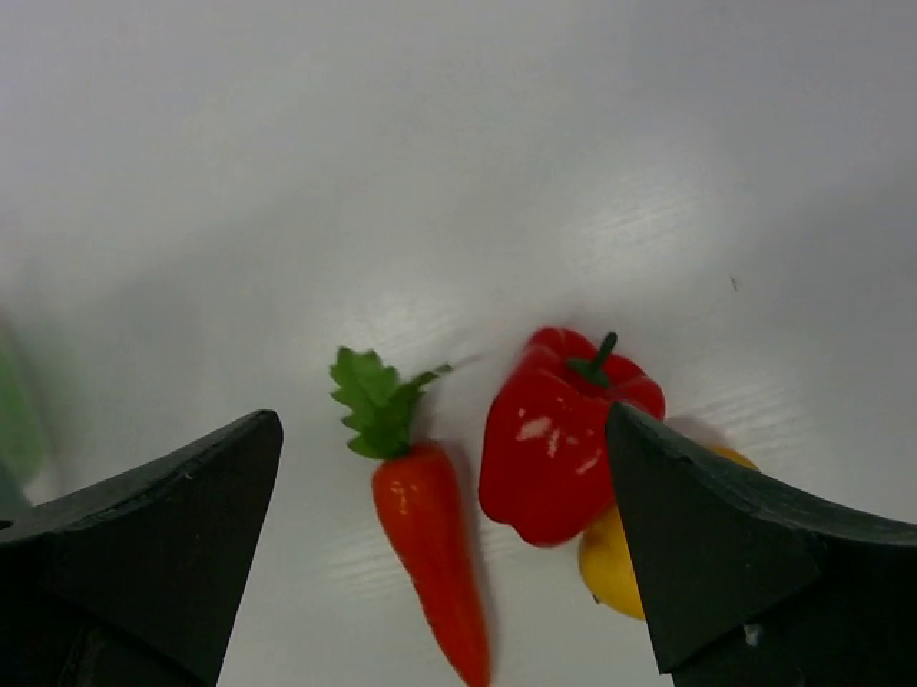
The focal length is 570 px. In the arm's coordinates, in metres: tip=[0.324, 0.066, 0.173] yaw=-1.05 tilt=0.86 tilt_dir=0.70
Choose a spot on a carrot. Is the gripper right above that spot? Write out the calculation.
Carrot: pixel (416, 483)
Going straight down, the gripper lands at: (499, 381)
Gap right in the image ≈ -0.042 m
Gap up in the image ≈ -0.052 m
Image right, in the arm's axes = (cos(yaw), sin(yaw)) = (cos(-1.05), sin(-1.05)) = (0.498, -0.867)
Image up, in the arm's axes = (-sin(yaw), cos(yaw)) = (0.867, 0.498)
Move = gap right × image right + gap up × image up = -0.042 × (0.498, -0.867) + (-0.052) × (0.867, 0.498) = (-0.066, 0.011) m
Goal = tip + move = (0.324, 0.066) + (-0.066, 0.011) = (0.258, 0.077) m
Distance to move = √((-0.066)² + 0.011²) = 0.067 m
Lined up (within 0.02 m)? 0.067 ≥ 0.02, so no
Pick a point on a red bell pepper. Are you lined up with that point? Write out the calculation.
Red bell pepper: pixel (546, 473)
Going straight down, the gripper lands at: (499, 381)
Gap right in the image ≈ 0.023 m
Gap up in the image ≈ -0.037 m
Image right, in the arm's axes = (cos(yaw), sin(yaw)) = (cos(-1.05), sin(-1.05)) = (0.498, -0.867)
Image up, in the arm's axes = (-sin(yaw), cos(yaw)) = (0.867, 0.498)
Move = gap right × image right + gap up × image up = 0.023 × (0.498, -0.867) + (-0.037) × (0.867, 0.498) = (-0.021, -0.038) m
Goal = tip + move = (0.324, 0.066) + (-0.021, -0.038) = (0.303, 0.028) m
Distance to move = √((-0.021)² + (-0.038)²) = 0.043 m
Lined up (within 0.02 m)? 0.043 ≥ 0.02, so no
